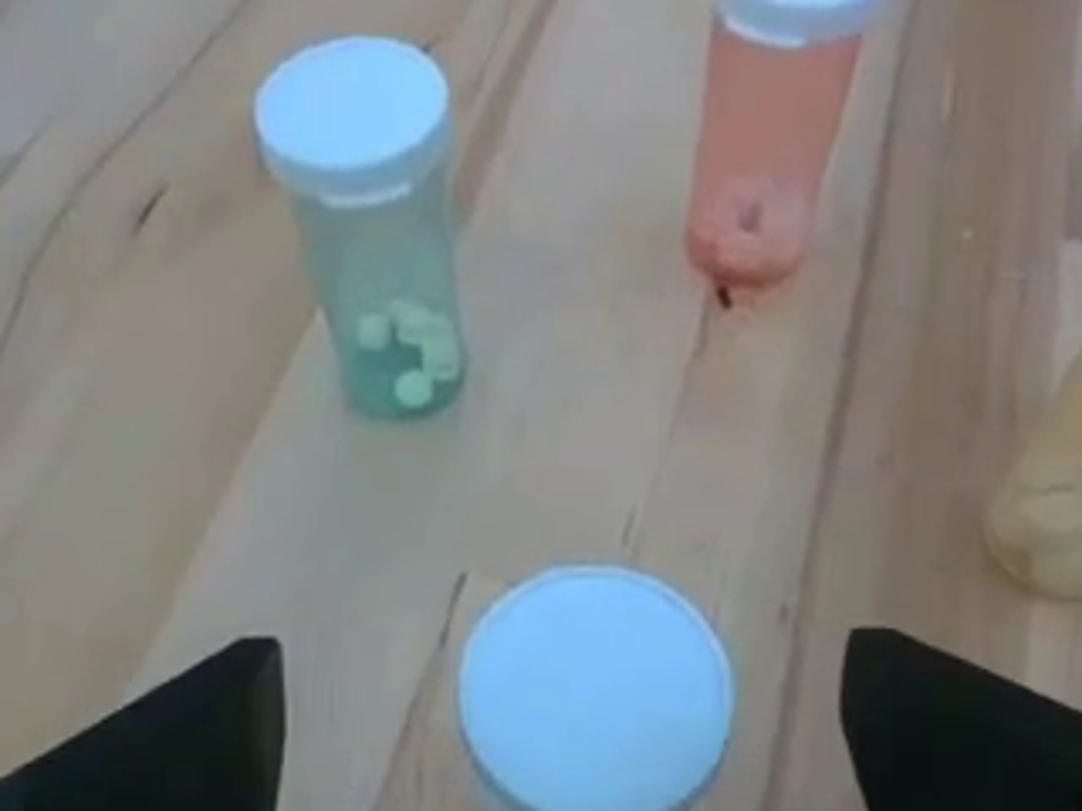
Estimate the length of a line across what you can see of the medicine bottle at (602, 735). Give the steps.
True size: about 2.6 cm
Edge pixels: (482, 788), (733, 678)
Apparent size = sqrt((733 - 482)^2 + (788 - 678)^2) = 274 px
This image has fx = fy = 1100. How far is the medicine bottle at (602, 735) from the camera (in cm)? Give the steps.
Distance from the camera = focal length * true size / apparent size = 1100 * 2.6 / 274 = 10.4 cm
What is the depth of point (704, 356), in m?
0.20
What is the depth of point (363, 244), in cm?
15.6
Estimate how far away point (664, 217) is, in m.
0.22
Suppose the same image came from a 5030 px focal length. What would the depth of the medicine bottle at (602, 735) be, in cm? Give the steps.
Distance from the camera = focal length * true size / apparent size = 5030 * 2.6 / 274 = 47.7 cm
